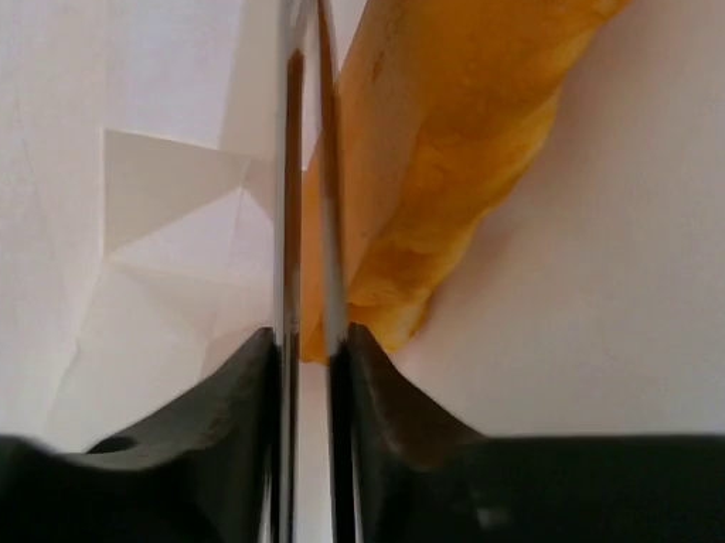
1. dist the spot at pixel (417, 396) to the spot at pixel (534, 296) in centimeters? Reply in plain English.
That's roughly 10.5 cm.
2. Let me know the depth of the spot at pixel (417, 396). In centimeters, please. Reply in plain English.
Its depth is about 9.7 cm.
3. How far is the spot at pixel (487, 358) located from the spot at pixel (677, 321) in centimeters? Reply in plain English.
About 6.9 cm.
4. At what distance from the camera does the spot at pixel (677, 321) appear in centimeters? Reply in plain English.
Approximately 15.0 cm.
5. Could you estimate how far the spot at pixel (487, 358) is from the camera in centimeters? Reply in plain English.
20.4 cm.
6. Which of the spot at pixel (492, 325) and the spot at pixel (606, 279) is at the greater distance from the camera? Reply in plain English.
That would be the spot at pixel (492, 325).
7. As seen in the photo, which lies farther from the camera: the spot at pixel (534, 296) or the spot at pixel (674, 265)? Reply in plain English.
The spot at pixel (534, 296) is further.
